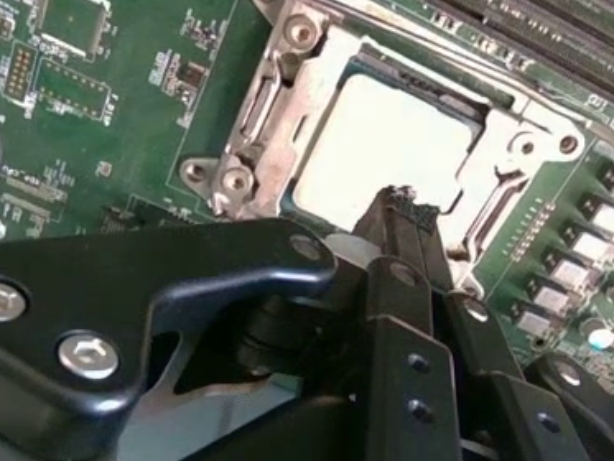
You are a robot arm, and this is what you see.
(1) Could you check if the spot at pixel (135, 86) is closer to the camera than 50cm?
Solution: Yes
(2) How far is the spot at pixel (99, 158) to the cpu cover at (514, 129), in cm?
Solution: They're about 12.1cm apart.
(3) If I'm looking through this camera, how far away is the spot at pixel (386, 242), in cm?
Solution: 14.0cm, roughly.
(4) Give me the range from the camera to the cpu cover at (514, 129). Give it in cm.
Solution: Around 18.0cm.
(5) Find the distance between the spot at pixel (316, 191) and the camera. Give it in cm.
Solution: Estimated at 19.0cm.
